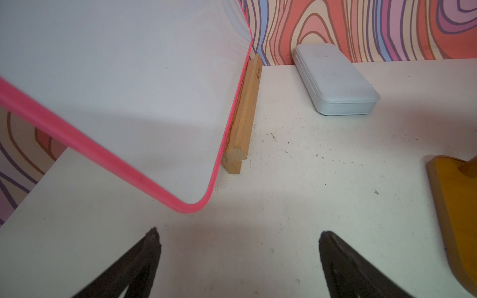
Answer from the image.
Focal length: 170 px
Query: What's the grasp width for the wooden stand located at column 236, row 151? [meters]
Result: 0.022 meters
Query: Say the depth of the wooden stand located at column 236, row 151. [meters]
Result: 0.160 meters
